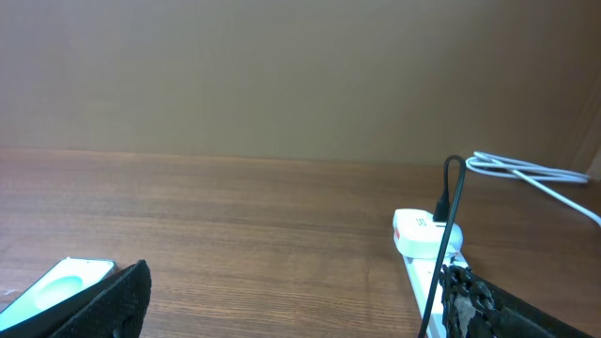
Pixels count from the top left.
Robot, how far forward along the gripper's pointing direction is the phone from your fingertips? 18.0 centimetres
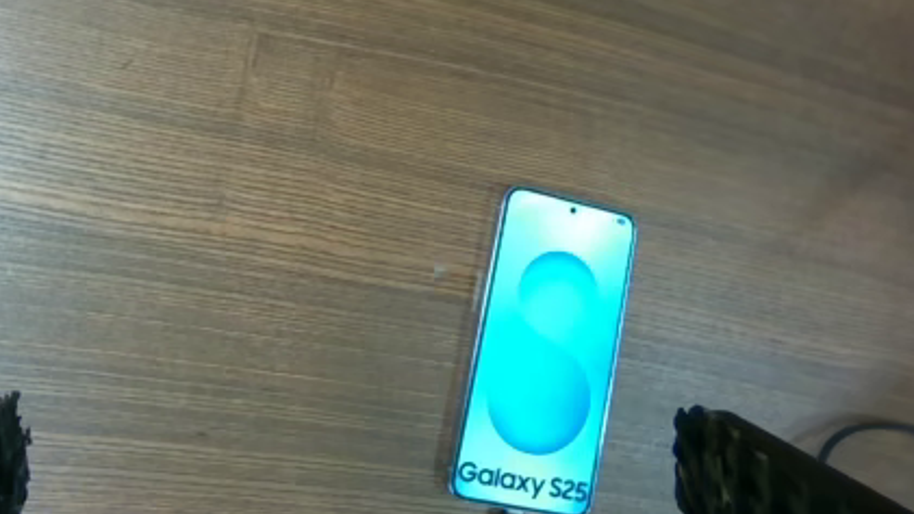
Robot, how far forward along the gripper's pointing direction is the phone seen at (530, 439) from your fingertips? 17.0 centimetres
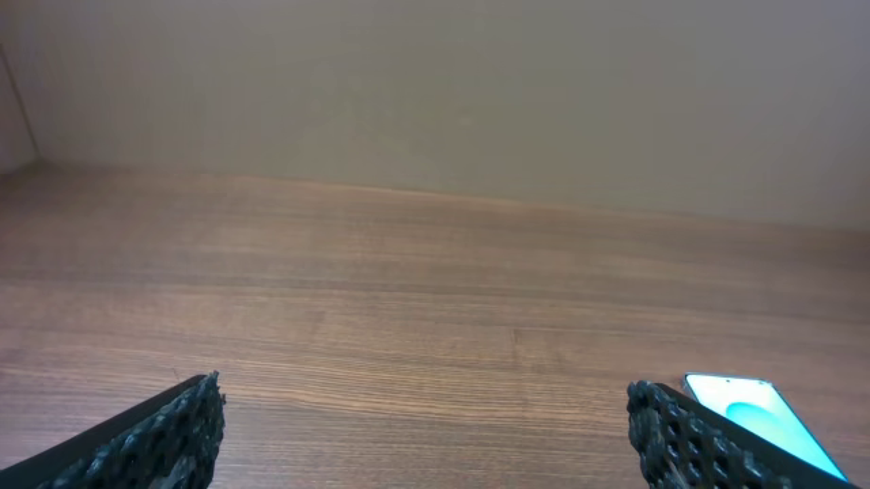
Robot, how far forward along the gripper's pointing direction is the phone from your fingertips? 17.3 centimetres
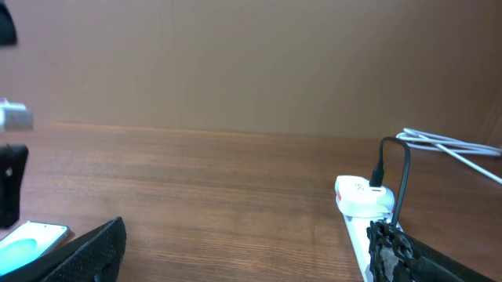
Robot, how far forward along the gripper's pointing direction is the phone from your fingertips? 16.2 centimetres
